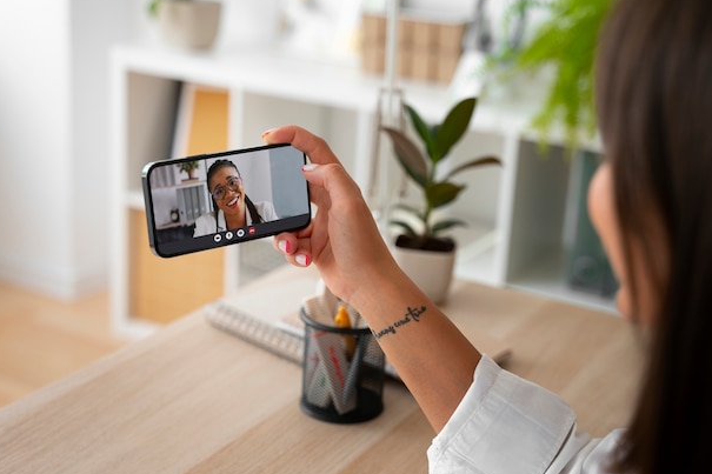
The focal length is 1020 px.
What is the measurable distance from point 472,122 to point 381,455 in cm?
124

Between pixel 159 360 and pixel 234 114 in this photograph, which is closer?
pixel 159 360

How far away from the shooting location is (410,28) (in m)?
2.58

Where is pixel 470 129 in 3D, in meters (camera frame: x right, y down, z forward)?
(0.29, -0.28, 2.63)

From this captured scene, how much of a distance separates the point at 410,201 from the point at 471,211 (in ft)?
0.75

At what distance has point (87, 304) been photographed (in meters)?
3.28

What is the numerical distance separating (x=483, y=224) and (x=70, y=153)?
130 centimetres

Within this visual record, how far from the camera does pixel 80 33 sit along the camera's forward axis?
3090 mm

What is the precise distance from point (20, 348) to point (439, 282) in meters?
1.74

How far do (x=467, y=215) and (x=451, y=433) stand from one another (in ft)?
6.12

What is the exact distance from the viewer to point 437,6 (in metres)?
2.81

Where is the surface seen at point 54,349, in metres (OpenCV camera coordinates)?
(-0.87, 0.33, 2.95)

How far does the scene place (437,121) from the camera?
2.37m

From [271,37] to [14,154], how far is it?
932 millimetres

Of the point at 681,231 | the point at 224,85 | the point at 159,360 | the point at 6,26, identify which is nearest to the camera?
the point at 681,231

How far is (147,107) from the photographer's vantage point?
113 inches

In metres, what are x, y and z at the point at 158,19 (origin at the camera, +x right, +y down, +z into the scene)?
(-0.54, -0.59, 2.77)

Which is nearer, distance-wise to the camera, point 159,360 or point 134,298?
point 159,360

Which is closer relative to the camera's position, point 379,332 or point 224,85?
point 379,332

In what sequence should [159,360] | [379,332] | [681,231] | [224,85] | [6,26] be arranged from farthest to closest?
[6,26], [224,85], [159,360], [379,332], [681,231]

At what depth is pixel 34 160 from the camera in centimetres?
324

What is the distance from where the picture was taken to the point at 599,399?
4.52ft

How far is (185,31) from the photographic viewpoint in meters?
2.73
